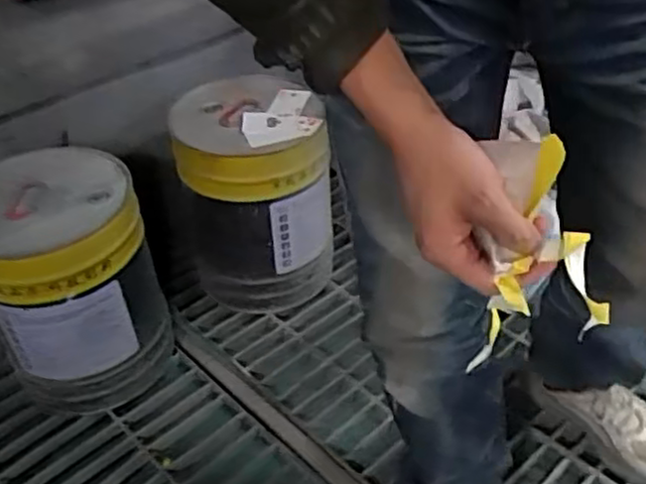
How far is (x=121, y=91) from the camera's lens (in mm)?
1264

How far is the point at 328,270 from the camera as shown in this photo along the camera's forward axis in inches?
52.60

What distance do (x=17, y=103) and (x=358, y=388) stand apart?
2.252 ft

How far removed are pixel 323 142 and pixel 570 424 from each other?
0.570 meters

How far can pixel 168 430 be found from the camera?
1.132 m

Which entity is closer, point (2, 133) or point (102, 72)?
point (2, 133)

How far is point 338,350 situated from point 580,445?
1.320 ft

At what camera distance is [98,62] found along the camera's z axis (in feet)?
4.021

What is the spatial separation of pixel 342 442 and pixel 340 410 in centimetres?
5.6

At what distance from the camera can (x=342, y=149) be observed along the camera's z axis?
668mm

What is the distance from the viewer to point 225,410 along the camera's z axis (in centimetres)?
116.9

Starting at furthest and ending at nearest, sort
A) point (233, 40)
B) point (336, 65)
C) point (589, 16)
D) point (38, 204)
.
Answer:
point (233, 40), point (38, 204), point (589, 16), point (336, 65)

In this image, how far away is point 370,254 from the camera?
72.4 centimetres

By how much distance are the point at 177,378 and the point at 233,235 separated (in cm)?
24.8

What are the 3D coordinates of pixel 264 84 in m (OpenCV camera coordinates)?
(-0.096, -0.258, 1.207)

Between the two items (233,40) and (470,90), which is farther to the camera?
(233,40)

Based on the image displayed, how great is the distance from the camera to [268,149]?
112.8 cm

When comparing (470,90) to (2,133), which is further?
(2,133)

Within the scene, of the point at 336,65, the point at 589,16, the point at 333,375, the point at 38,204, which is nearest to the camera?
the point at 336,65

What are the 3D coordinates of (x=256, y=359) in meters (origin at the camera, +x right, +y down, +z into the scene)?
(-0.110, 0.194, 1.215)

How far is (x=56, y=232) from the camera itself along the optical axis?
1089 mm

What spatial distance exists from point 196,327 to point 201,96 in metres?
0.390

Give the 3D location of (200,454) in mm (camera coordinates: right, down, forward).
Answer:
(-183, 319, 1104)
